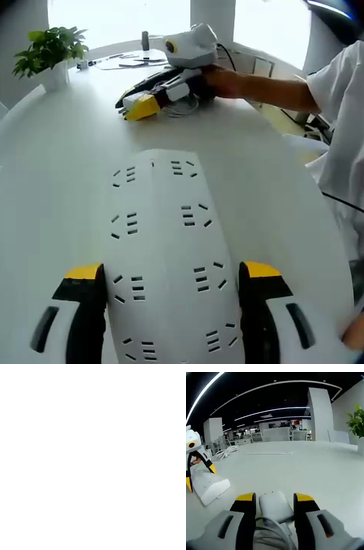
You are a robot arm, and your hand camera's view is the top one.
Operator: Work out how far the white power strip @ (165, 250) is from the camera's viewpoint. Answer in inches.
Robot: Approximately 4 in.
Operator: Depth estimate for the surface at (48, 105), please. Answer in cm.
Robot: Approximately 35 cm.
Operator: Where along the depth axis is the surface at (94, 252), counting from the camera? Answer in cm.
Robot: Approximately 12 cm.
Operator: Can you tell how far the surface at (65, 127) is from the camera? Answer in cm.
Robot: Approximately 24 cm.
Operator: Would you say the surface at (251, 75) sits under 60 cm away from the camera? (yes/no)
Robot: Yes.
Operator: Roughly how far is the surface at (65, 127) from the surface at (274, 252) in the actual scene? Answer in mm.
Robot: Approximately 384 mm.
